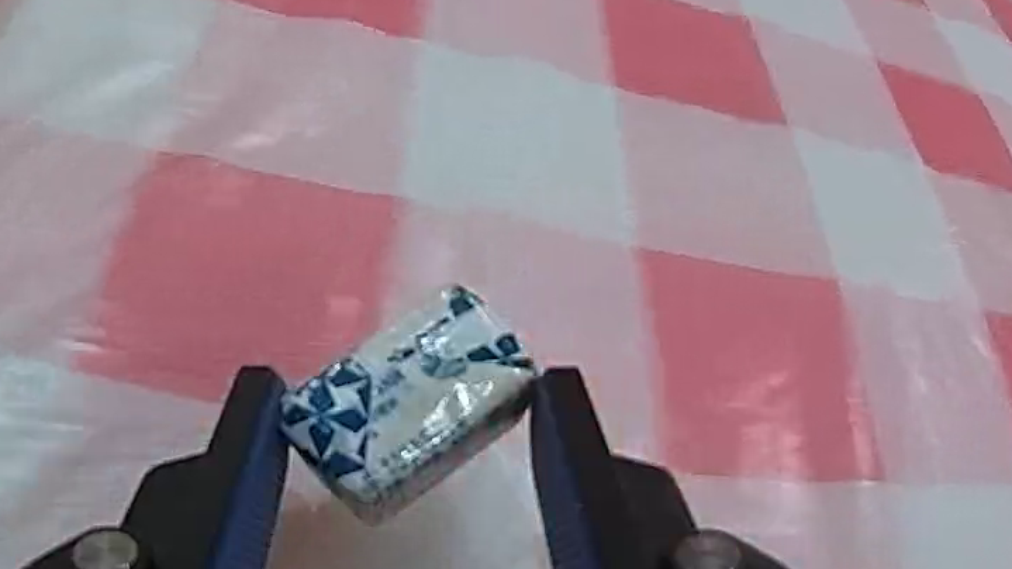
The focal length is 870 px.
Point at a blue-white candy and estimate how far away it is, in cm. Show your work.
Position in the image: (411, 396)
Opposite edges: (311, 468), (517, 339)
Apparent size = √((517 - 311)² + (468 - 339)²) = 243 px
True size ≈ 3.5 cm
Distance from the camera = focal length · true size / apparent size = 870 · 3.5 / 243 = 12.5 cm
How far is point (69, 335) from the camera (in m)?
0.15
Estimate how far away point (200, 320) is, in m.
0.15
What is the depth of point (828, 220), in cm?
21.1
